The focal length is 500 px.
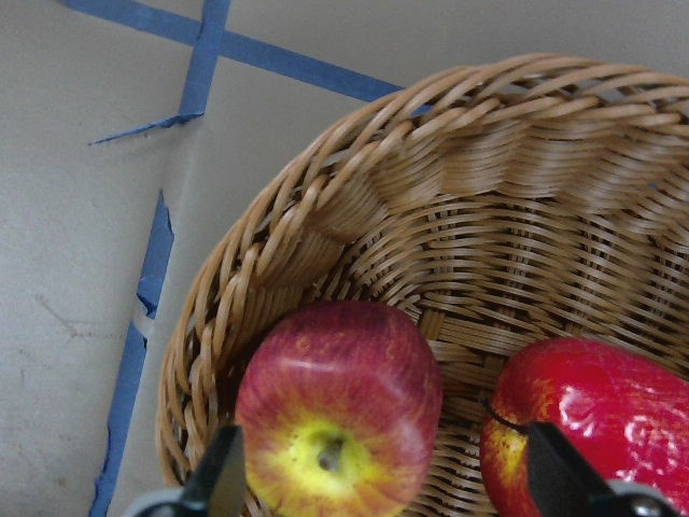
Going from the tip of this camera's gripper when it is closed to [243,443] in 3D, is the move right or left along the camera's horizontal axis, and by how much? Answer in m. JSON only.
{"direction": "left", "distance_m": 0.042}

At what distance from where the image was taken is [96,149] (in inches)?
8.07

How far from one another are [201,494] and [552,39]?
0.672ft

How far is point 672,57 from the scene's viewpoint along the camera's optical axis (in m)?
0.205

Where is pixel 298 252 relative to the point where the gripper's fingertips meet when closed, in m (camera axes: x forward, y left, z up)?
(0.010, 0.028, 0.060)

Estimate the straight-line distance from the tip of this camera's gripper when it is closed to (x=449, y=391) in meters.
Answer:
0.071

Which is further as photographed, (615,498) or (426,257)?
(426,257)

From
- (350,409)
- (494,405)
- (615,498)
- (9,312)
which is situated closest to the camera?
(615,498)

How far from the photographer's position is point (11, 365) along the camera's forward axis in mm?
219

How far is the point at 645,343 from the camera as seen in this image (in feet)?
0.737

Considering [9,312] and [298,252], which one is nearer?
[298,252]

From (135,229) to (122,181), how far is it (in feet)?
0.067

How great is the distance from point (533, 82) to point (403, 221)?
0.248 feet

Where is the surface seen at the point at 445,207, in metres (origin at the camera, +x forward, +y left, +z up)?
(0.206, -0.040, 0.021)

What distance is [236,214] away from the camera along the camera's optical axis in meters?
0.211

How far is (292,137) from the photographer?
0.206 m

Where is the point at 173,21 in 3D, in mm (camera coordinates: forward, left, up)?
(198, 68, 94)

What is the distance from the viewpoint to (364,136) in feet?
0.480

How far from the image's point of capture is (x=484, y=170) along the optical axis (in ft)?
0.615

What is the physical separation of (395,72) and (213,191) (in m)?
0.089

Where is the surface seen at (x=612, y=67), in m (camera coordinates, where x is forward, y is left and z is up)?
(0.147, -0.078, 0.056)

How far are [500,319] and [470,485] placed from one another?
0.259 ft

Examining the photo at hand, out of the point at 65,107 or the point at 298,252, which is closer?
the point at 298,252

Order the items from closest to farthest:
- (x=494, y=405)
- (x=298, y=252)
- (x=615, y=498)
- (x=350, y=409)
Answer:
1. (x=615, y=498)
2. (x=350, y=409)
3. (x=298, y=252)
4. (x=494, y=405)

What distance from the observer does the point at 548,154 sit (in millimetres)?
177

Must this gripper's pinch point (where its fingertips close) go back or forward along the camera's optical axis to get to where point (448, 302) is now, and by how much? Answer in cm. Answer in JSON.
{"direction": "forward", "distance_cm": 5.4}
